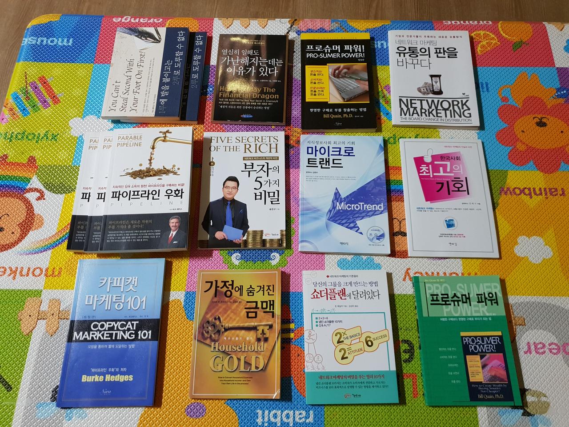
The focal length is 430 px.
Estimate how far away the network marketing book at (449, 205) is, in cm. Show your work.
Endpoints: (449, 138), (449, 257)
Physical size ≈ 21.3 cm
Apparent size = 257 - 138 = 119 px
Distance from the camera = focal length · physical size / apparent size = 430 · 21.3 / 119 = 77.0 cm
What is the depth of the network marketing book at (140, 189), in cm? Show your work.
Endpoints: (150, 128), (142, 252)
Physical size ≈ 22.0 cm
Apparent size = √((150 - 142)² + (252 - 128)²) = 124 px
Distance from the camera = focal length · physical size / apparent size = 430 · 22.0 / 124 = 76.3 cm
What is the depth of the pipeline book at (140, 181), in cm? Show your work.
Endpoints: (146, 127), (146, 252)
Physical size ≈ 22.0 cm
Apparent size = 252 - 127 = 125 px
Distance from the camera = focal length · physical size / apparent size = 430 · 22.0 / 125 = 75.7 cm
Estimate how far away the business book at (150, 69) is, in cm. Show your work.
Endpoints: (145, 27), (145, 122)
Physical size ≈ 18.8 cm
Apparent size = 122 - 27 = 95 px
Distance from the camera = focal length · physical size / apparent size = 430 · 18.8 / 95 = 85.1 cm
